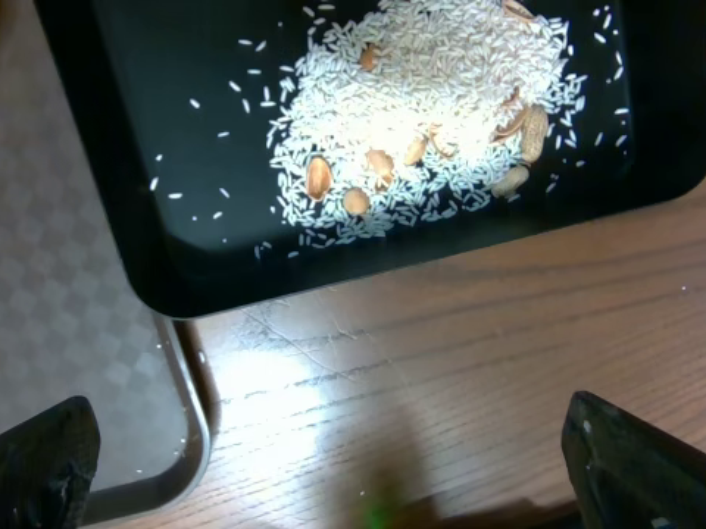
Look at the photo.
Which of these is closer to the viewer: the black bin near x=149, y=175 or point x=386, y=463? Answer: That would be the black bin near x=149, y=175.
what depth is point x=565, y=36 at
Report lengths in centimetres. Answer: Its depth is about 24.2cm.
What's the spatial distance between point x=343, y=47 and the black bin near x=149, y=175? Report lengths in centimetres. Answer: Roughly 11.6cm in a straight line.
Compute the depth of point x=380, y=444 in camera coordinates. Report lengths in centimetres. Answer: It's roughly 28.4cm from the lens.
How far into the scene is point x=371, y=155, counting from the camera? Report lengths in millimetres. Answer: I'd estimate 243mm.
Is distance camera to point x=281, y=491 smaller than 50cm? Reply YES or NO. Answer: YES
